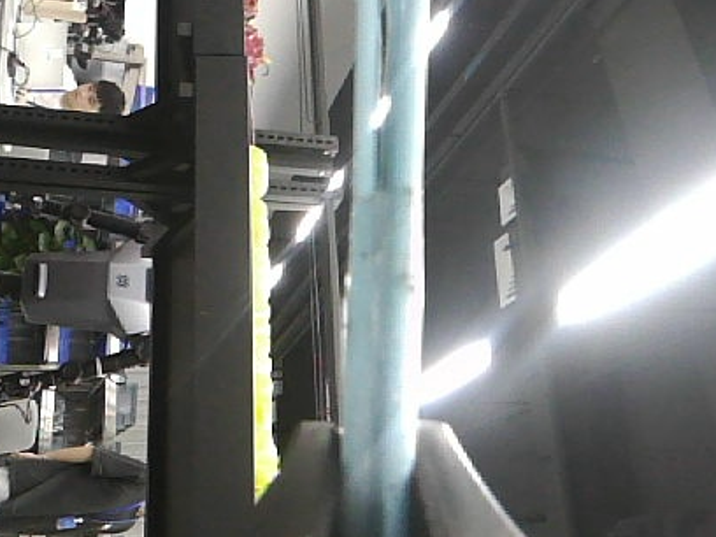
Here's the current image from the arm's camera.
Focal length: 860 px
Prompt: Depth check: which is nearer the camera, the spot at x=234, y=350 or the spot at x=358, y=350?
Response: the spot at x=358, y=350

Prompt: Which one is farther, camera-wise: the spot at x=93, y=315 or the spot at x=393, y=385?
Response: the spot at x=93, y=315

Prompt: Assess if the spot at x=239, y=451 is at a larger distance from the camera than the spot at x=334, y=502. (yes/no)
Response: yes

